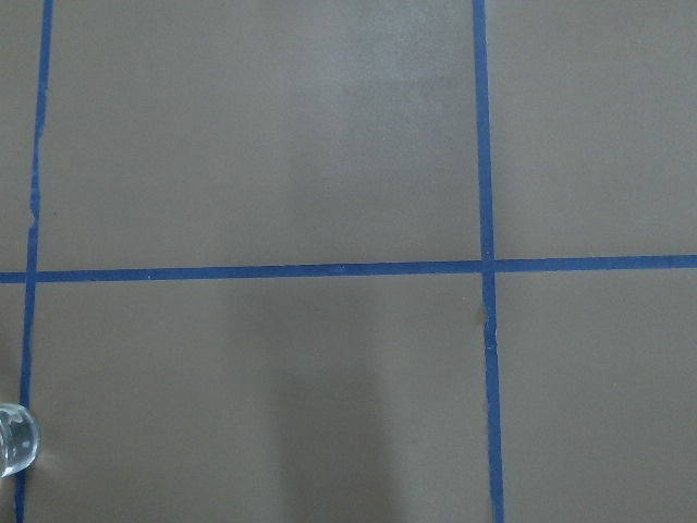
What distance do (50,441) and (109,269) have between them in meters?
0.157

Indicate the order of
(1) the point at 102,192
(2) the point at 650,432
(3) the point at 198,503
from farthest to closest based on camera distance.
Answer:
(1) the point at 102,192 → (3) the point at 198,503 → (2) the point at 650,432

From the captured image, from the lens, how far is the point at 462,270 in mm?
407

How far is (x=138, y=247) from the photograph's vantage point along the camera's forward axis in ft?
1.451

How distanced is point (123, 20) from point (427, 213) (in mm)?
333

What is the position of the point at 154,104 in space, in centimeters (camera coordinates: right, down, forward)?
(-17.6, -14.0, 45.3)

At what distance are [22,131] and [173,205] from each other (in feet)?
0.553

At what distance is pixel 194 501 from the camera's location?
415 mm

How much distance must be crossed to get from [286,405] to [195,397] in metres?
0.079

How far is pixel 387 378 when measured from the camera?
0.406 meters

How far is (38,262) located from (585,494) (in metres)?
0.496

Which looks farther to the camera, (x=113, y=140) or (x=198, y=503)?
(x=113, y=140)

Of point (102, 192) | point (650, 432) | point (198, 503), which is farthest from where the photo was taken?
point (102, 192)

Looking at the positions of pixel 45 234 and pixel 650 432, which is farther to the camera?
pixel 45 234

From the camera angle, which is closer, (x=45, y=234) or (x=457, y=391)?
(x=457, y=391)

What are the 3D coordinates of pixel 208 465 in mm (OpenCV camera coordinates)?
(-117, 170, 416)

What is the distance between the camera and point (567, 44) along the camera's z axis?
414 millimetres

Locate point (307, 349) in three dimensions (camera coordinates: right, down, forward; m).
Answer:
(-0.035, 0.074, 0.416)

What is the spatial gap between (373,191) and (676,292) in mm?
249

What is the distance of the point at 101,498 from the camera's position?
42.4 cm

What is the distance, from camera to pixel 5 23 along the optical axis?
480 millimetres

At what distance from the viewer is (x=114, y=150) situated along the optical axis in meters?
0.454

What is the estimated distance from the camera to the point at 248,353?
421mm
